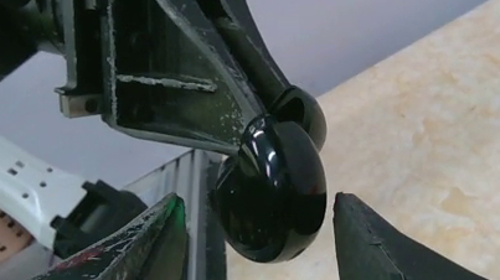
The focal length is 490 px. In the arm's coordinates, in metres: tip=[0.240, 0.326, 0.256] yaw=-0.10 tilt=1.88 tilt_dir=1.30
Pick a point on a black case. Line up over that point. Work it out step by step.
Black case: pixel (273, 187)
Where the gripper would land: (263, 203)
Gap right in the picture ≈ 0.010 m
Gap up in the picture ≈ -0.011 m (measured parallel to the ground, though from here the point appears above the landing spot)
Picture right, in the arm's axes = (cos(yaw), sin(yaw)) = (cos(-0.10), sin(-0.10)) = (0.995, -0.100)
Picture up, in the arm's axes = (-sin(yaw), cos(yaw)) = (0.100, 0.995)
Move = gap right * picture right + gap up * picture up = 0.010 * (0.995, -0.100) + (-0.011) * (0.100, 0.995) = (0.009, -0.012) m
Target = tip + move = (0.240, 0.326) + (0.009, -0.012) = (0.249, 0.314) m
Length of the move = sqrt(0.009^2 + (-0.012)^2) = 0.015 m
Lined up already (within 0.02 m)? 0.015 < 0.02, so yes
